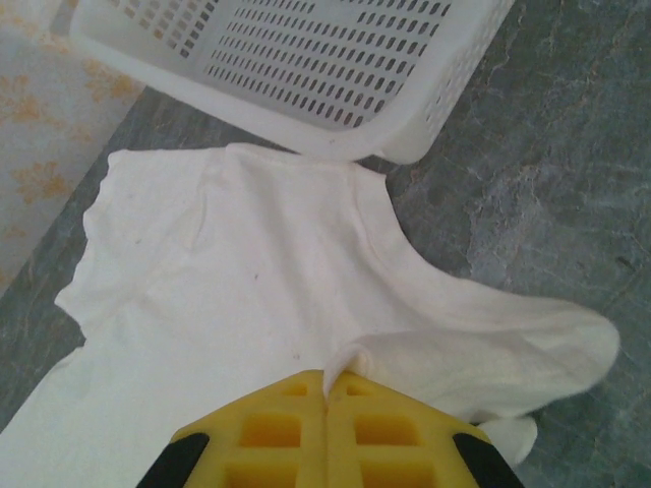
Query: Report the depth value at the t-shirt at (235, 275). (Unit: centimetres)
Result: Around 31.7 cm.
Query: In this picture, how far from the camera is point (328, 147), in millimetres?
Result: Depth: 167 mm.
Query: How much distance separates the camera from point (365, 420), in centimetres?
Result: Around 7.0 cm.
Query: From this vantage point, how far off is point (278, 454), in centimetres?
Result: Point (278, 454) sits about 5.9 cm away.
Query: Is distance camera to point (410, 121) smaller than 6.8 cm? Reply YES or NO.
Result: NO.
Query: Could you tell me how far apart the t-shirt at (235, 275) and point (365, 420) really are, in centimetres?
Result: Best guess: 26.0 cm.
